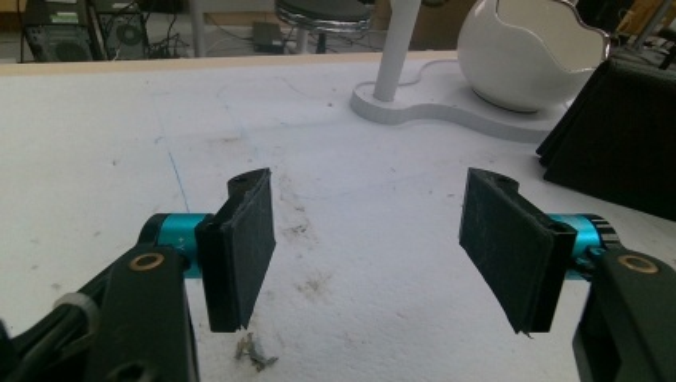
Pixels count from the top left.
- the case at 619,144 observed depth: 25 centimeters
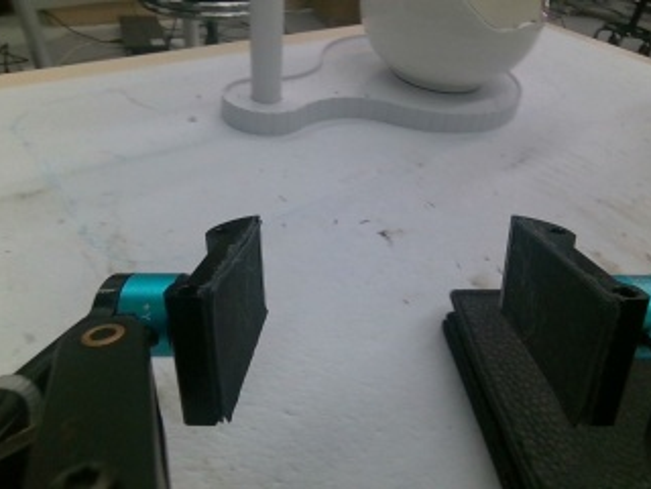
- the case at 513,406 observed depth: 15 centimeters
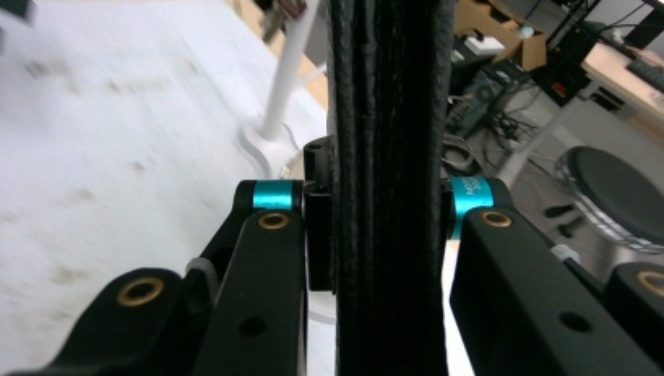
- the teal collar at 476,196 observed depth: 9 centimeters
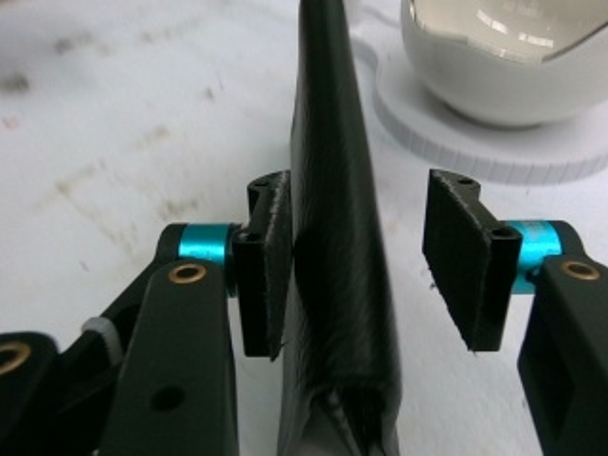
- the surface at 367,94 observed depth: 29 centimeters
